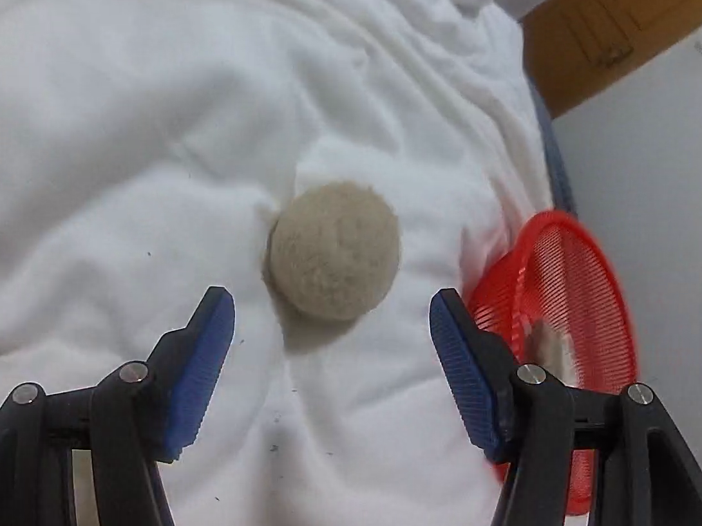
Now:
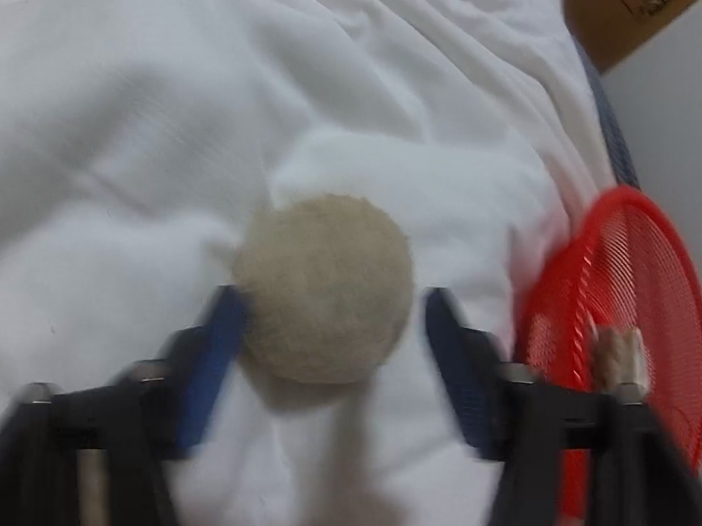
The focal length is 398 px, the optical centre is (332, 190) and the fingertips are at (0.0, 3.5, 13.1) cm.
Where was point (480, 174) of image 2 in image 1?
[442, 185]
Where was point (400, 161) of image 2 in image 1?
[385, 168]
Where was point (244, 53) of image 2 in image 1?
[286, 71]
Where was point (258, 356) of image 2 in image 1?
[291, 294]
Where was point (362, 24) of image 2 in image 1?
[362, 60]
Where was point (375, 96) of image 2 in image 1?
[369, 117]
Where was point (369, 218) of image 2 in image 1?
[376, 199]
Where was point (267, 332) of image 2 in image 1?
[306, 272]
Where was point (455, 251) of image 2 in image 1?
[422, 237]
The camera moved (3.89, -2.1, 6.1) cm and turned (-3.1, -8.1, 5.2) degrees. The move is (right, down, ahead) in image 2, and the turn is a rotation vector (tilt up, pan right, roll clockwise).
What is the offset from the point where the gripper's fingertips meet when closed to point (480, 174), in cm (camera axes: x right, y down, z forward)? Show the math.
In image 1: (442, 185)
Lens distortion: too large to triangulate
Depth by eye ≈ 23.4 cm
Right of the camera ≈ 9.2 cm
Down from the camera ≈ -1.0 cm
Offset = (right, down, depth) − fingertips = (9.2, -1.0, 23.4) − (0.0, 3.5, 13.1) = (9.2, -4.5, 10.3) cm
Between the fingers? no
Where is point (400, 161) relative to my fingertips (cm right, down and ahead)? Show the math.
In image 1: (385, 168)
Lens distortion: small
Without the rotation = (385, 168) rotated by (3.1, 8.1, -5.2) degrees = (441, 138)
Shift in x = 441 − 400 = 41 px
Pixels from centre = 441 − 332 = 109 px
Depth = (focal length × move right − pixels from centre × move ahead) ÷ shift = (398 × 3.89 − 109 × 6.1) ÷ 41 = (1548.22 − 664.9) ÷ 41 = 883.32 ÷ 41 = 21.5 cm
Right of the camera = (x − centre x) × depth ÷ focal length = (400 − 332) × 21.5 ÷ 398 = 3.7 cm
Down from the camera = (y − centre y) × depth ÷ focal length = (161 − 190) × 21.5 ÷ 398 = -1.6 cm
Offset = (right, down, depth) − fingertips = (3.7, -1.6, 21.5) − (0.0, 3.5, 13.1) = (3.7, -5.1, 8.4) cm
Between the fingers? no
